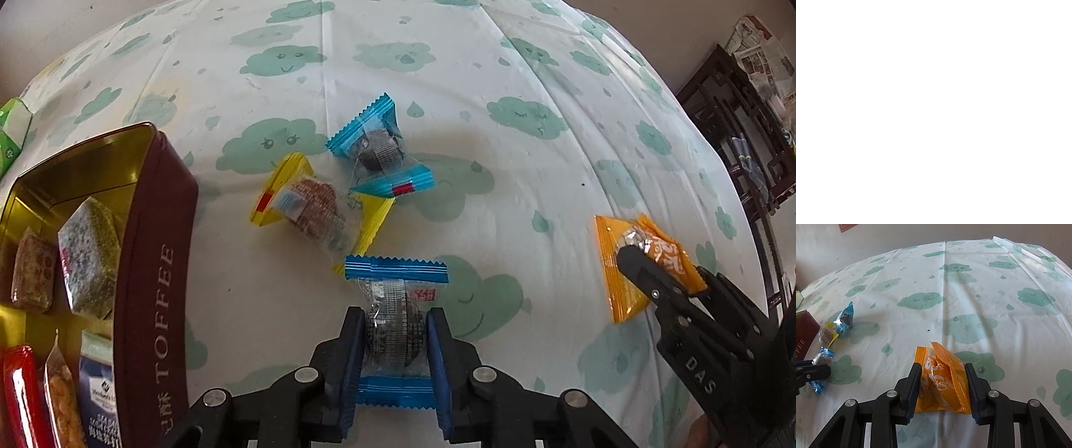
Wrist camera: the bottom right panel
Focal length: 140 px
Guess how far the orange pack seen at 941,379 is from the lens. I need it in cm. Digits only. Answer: 9.2
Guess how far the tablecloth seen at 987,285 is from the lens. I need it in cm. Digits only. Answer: 20.9
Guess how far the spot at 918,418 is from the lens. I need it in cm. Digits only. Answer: 10.9
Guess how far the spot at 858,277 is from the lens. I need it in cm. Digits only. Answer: 35.1
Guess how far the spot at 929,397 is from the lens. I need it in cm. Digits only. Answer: 9.9
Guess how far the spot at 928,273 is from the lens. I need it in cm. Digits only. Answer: 26.9
